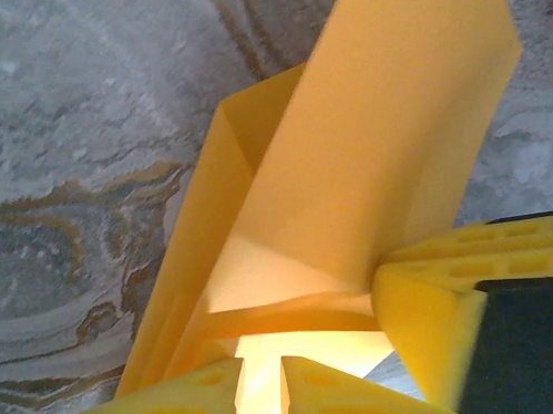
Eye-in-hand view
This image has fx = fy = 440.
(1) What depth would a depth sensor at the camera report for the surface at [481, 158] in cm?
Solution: about 15.2 cm
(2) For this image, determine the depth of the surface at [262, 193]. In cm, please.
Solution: about 9.7 cm
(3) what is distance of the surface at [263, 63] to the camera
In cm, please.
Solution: about 10.2 cm
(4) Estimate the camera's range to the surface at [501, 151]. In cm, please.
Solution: about 15.7 cm
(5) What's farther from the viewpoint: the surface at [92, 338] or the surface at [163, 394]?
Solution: the surface at [92, 338]
